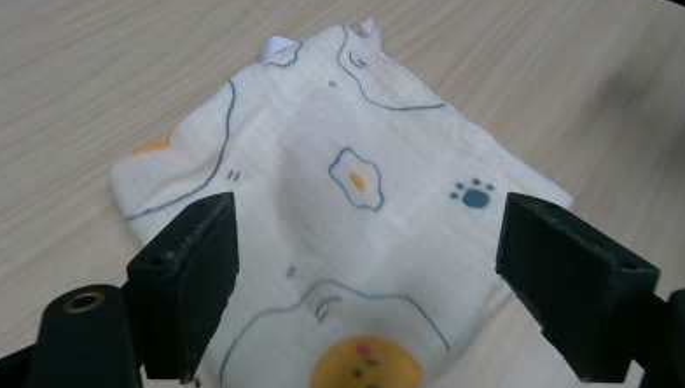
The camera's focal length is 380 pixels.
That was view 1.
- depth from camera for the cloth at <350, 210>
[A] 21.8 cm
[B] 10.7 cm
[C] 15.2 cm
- [C] 15.2 cm
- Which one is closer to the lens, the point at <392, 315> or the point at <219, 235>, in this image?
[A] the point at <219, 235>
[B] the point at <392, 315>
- [A] the point at <219, 235>
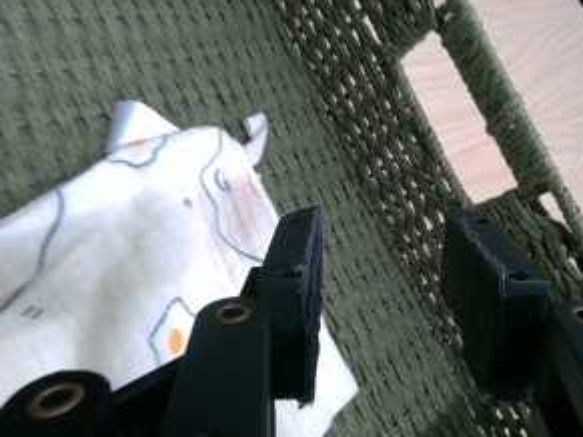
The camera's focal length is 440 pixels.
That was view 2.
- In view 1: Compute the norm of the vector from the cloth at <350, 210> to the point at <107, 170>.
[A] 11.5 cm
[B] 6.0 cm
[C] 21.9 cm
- [A] 11.5 cm
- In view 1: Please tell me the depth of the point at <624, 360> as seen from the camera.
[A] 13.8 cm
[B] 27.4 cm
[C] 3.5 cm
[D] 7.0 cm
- [D] 7.0 cm
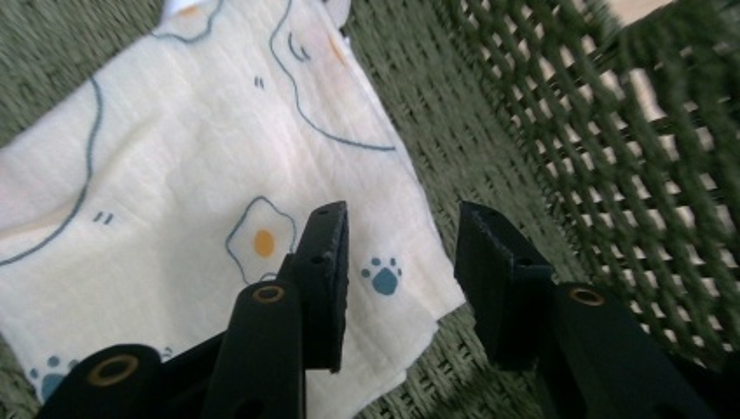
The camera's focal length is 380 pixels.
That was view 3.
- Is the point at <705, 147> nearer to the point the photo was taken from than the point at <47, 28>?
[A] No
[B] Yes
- [B] Yes
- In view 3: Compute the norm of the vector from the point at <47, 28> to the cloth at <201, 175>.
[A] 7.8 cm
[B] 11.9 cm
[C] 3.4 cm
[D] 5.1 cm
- [A] 7.8 cm
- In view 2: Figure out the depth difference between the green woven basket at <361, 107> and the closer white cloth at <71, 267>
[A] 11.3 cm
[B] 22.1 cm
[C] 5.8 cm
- [C] 5.8 cm
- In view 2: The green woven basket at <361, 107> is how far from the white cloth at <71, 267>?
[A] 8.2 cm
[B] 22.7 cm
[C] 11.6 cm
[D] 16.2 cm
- [D] 16.2 cm
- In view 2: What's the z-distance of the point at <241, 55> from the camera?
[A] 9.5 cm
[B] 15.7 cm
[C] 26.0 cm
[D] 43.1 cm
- [C] 26.0 cm
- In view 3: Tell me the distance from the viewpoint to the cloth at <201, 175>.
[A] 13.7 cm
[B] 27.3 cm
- [A] 13.7 cm
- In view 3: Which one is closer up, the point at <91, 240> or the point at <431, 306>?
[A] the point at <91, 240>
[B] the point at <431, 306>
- [A] the point at <91, 240>
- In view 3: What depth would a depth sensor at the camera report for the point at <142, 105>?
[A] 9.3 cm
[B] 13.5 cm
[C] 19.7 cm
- [B] 13.5 cm
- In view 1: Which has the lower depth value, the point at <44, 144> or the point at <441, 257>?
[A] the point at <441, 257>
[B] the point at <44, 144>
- [A] the point at <441, 257>
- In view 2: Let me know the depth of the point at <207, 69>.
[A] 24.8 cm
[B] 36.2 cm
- [A] 24.8 cm
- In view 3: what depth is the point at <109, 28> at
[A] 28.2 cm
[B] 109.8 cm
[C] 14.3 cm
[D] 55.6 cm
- [C] 14.3 cm
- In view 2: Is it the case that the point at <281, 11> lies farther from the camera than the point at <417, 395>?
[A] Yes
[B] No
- [A] Yes
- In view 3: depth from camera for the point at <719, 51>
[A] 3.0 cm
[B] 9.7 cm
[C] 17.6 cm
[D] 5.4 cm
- [B] 9.7 cm
